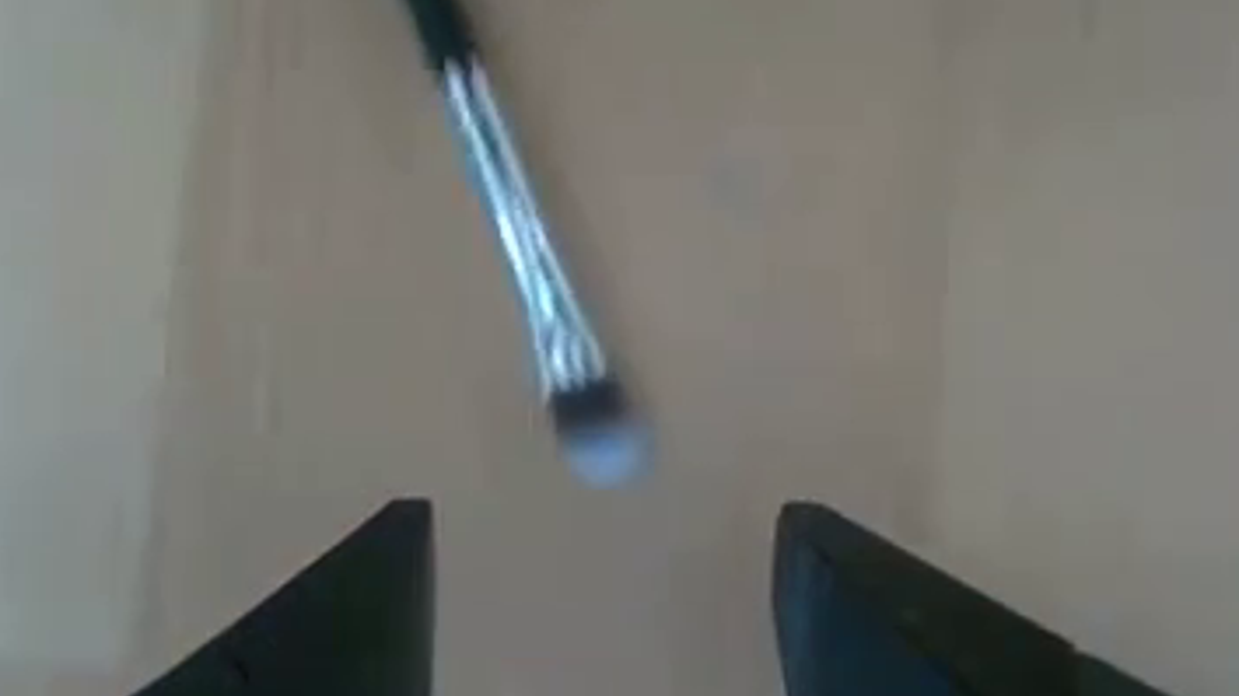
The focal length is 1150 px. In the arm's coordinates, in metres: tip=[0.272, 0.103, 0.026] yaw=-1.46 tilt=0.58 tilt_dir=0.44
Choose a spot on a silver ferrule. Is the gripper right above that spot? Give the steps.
Silver ferrule: at (565, 351)
Going straight down, the gripper lands at: (628, 591)
Error right in the image ~ -0.007 m
Error up in the image ~ 0.027 m
Image right, in the arm's axes = (cos(yaw), sin(yaw)) = (cos(-1.46), sin(-1.46)) = (0.111, -0.994)
Image up, in the arm's axes = (-sin(yaw), cos(yaw)) = (0.994, 0.111)
Move = error right * image right + error up * image up = -0.007 * (0.111, -0.994) + 0.027 * (0.994, 0.111) = (0.026, 0.010) m
Goal = tip + move = (0.272, 0.103) + (0.026, 0.010) = (0.298, 0.113) m
Length of the move = sqrt(0.026**2 + 0.010**2) = 0.028 m
Lined up (within 0.02 m)? 0.028 >= 0.02, so no
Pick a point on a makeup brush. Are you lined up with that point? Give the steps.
Makeup brush: at (596, 424)
Going straight down, the gripper lands at: (628, 591)
Error right in the image ~ -0.003 m
Error up in the image ~ 0.018 m
Image right, in the arm's axes = (cos(yaw), sin(yaw)) = (cos(-1.46), sin(-1.46)) = (0.111, -0.994)
Image up, in the arm's axes = (-sin(yaw), cos(yaw)) = (0.994, 0.111)
Move = error right * image right + error up * image up = -0.003 * (0.111, -0.994) + 0.018 * (0.994, 0.111) = (0.018, 0.005) m
Goal = tip + move = (0.272, 0.103) + (0.018, 0.005) = (0.290, 0.108) m
Length of the move = sqrt(0.018**2 + 0.005**2) = 0.019 m
Lined up (within 0.02 m)? 0.019 < 0.02, so yes
